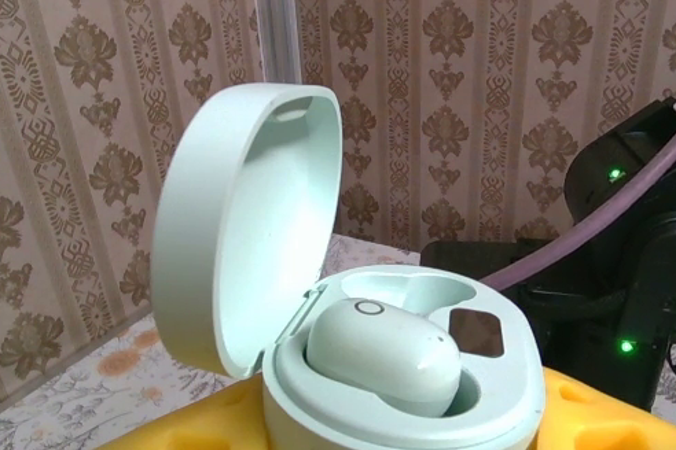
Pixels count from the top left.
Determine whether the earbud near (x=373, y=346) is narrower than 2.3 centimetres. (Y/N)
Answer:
Y
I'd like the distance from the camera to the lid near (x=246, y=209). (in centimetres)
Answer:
approx. 8.9 centimetres
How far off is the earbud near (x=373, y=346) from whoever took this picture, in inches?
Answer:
approx. 2.7 inches
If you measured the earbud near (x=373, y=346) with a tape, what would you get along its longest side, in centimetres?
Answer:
approx. 2.1 centimetres
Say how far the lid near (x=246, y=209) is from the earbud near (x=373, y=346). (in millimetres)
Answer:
approx. 35 millimetres
